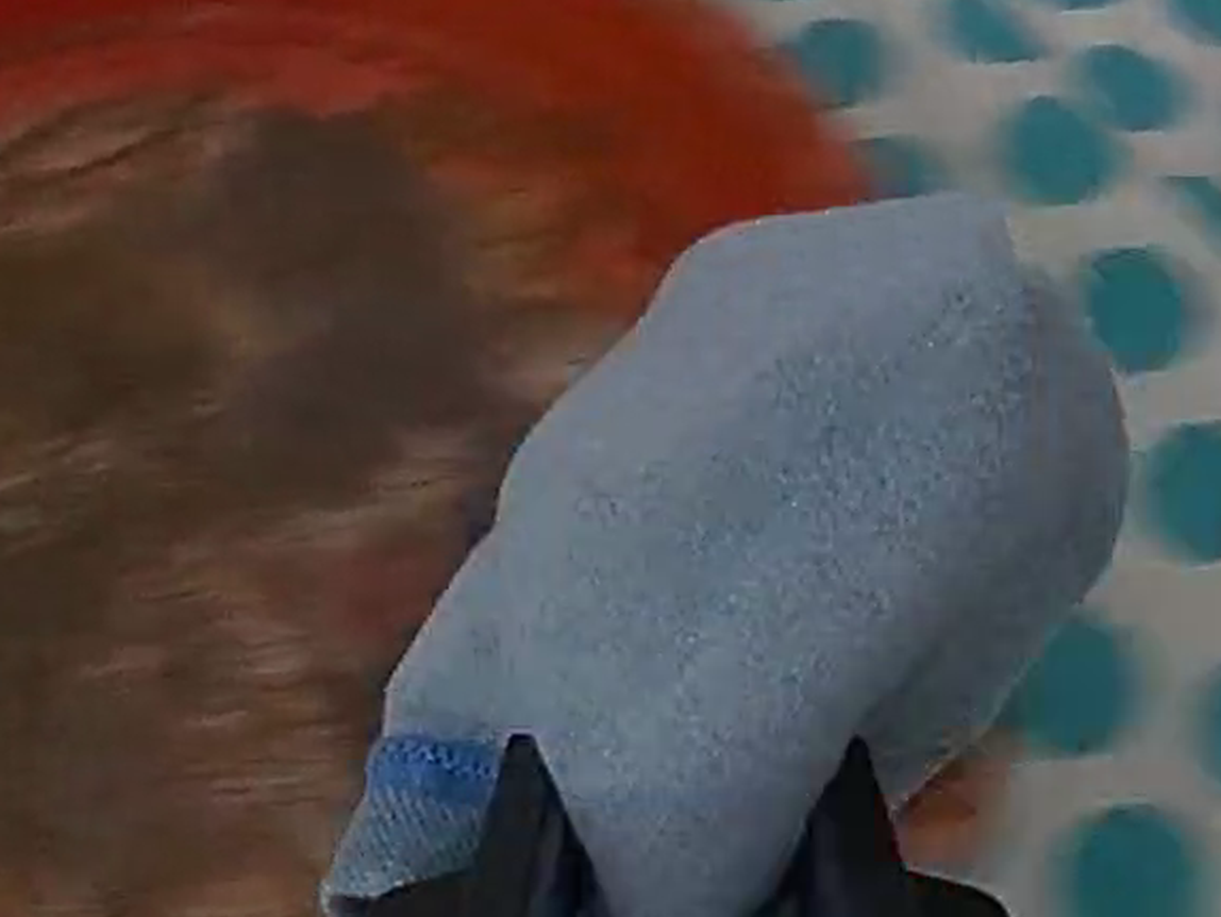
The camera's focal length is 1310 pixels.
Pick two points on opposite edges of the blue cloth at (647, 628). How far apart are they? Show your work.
Actual size ≈ 4.7 cm
Opposite edges: (477, 547), (936, 766)
Size in the image = sqrt((936 - 477)^2 + (766 - 547)^2) = 509 px
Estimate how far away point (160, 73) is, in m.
0.265
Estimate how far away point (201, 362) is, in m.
0.225
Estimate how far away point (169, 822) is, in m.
0.181
